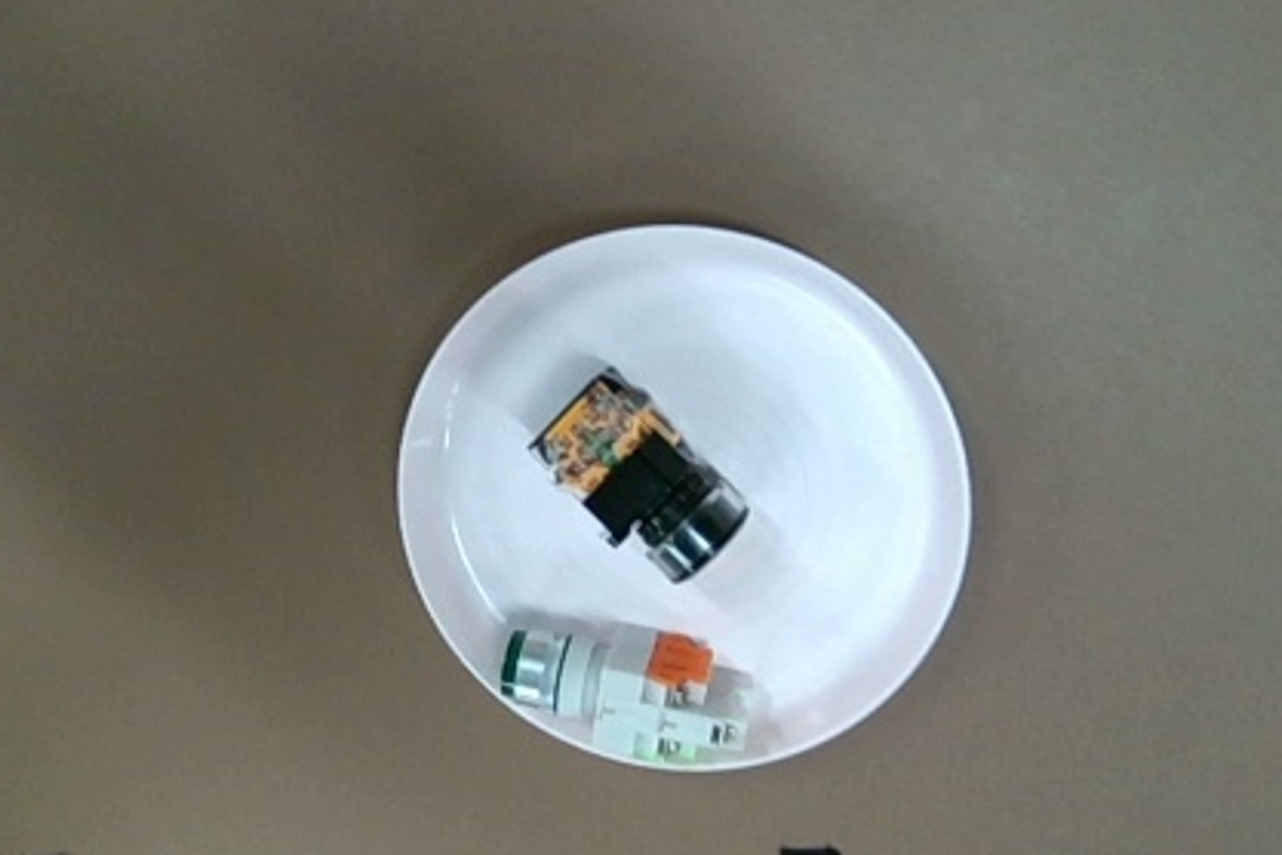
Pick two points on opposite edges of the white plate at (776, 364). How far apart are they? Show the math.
True size ≈ 18.5 cm
Edges: (416, 390), (956, 587)
Size in the image = √((956 − 416)² + (587 − 390)²) = 575 px
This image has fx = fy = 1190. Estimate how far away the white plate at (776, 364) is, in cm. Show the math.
Distance from the camera = focal length × true size / size in the image = 1190 × 18.5 / 575 = 38.3 cm
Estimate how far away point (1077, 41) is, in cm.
33.8
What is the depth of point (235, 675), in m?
0.461
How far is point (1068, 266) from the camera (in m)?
0.354
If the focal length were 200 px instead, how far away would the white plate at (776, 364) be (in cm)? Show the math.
Distance from the camera = focal length × true size / size in the image = 200 × 18.5 / 575 = 6.4 cm
